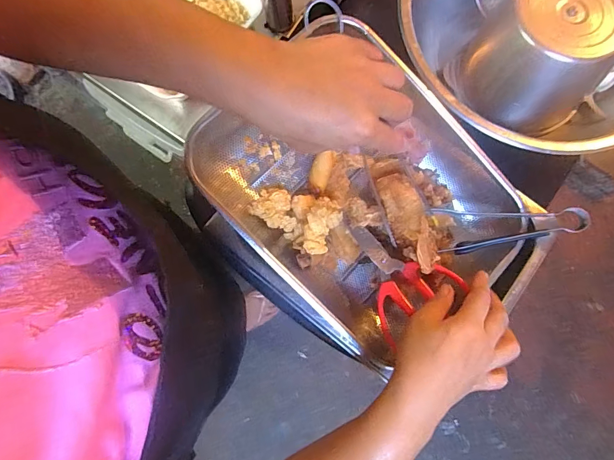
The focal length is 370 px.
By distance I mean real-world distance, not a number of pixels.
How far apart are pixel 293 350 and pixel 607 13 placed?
1.036 metres

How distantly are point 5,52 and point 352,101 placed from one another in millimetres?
234

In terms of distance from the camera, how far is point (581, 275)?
1144 mm

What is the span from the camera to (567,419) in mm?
1082

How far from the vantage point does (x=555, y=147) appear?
0.420 m

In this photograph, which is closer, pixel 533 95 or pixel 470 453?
pixel 533 95

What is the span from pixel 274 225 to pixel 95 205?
0.192 metres

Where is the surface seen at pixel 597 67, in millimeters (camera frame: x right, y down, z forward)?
(342, -192, 408)

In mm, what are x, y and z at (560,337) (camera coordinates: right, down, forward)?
(783, 328, 1112)

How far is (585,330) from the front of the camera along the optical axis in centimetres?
110.1

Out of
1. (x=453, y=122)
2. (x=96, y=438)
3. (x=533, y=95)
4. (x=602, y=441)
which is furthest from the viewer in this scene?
(x=602, y=441)

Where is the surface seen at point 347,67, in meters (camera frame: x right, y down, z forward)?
(0.029, -0.115, 0.254)

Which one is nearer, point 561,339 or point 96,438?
point 96,438

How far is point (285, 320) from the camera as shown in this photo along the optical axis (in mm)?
1159

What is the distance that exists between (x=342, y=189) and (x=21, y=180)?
29.2 centimetres

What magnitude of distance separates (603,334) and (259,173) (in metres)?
1.222

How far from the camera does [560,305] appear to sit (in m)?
1.108

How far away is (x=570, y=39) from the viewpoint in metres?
0.404

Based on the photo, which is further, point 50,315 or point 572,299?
point 572,299

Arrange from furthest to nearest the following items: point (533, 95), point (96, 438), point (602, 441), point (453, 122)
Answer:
1. point (602, 441)
2. point (533, 95)
3. point (453, 122)
4. point (96, 438)

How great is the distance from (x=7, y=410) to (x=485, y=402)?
4.091 ft

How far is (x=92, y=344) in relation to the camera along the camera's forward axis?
0.205 m

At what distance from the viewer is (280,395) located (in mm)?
1104
